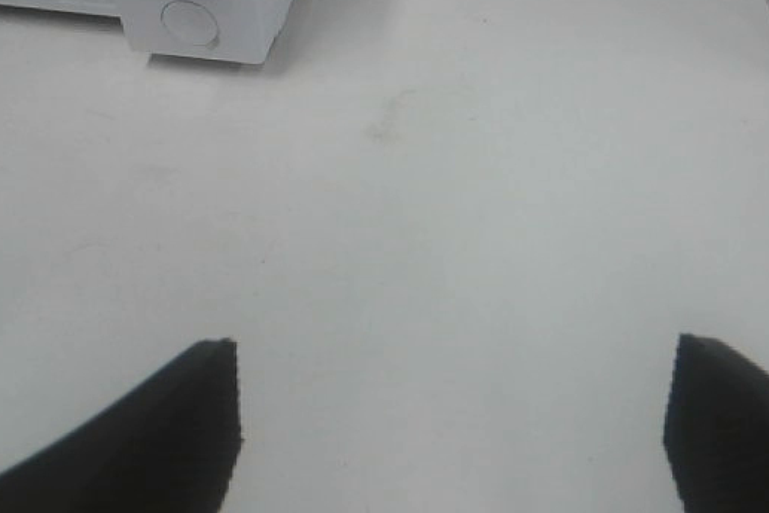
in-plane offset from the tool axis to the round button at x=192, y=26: 6.3 inches left, 0.2 inches up
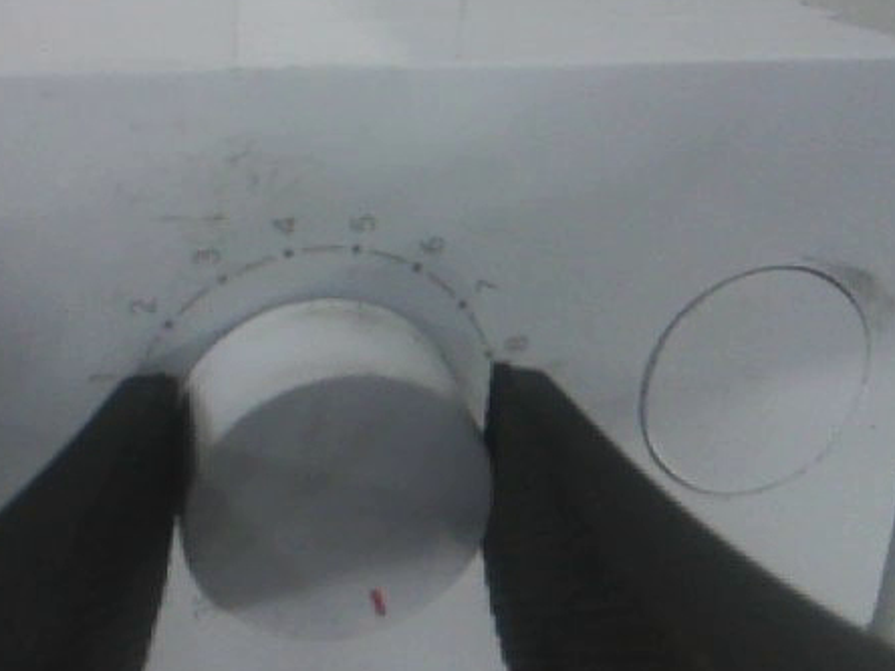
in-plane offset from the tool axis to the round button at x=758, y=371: 2.3 inches right, 0.0 inches up
